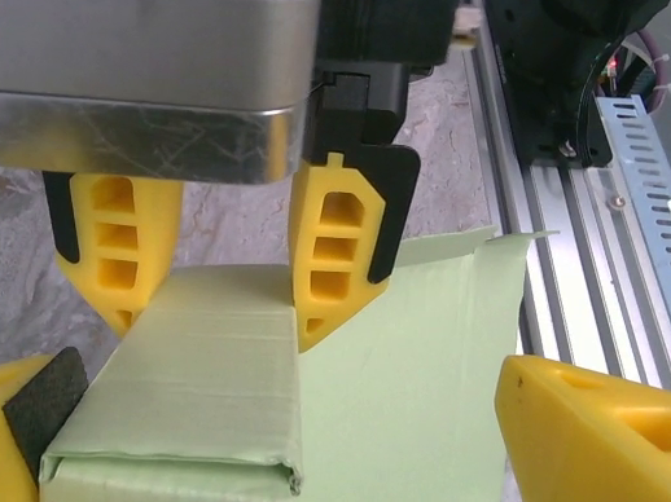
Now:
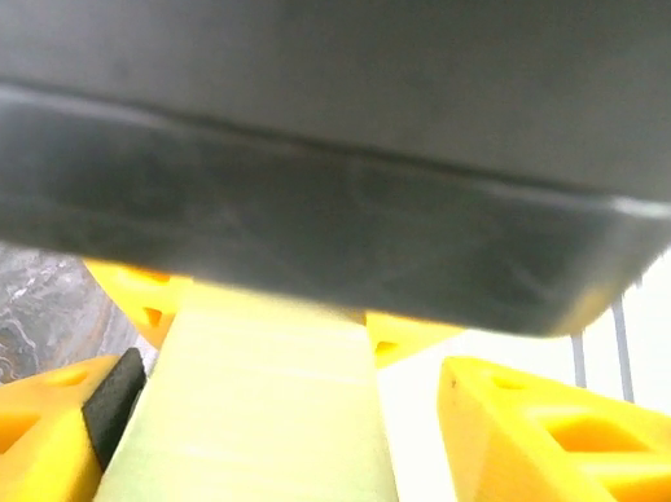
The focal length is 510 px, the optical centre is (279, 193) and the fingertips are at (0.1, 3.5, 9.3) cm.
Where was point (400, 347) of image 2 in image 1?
[327, 321]
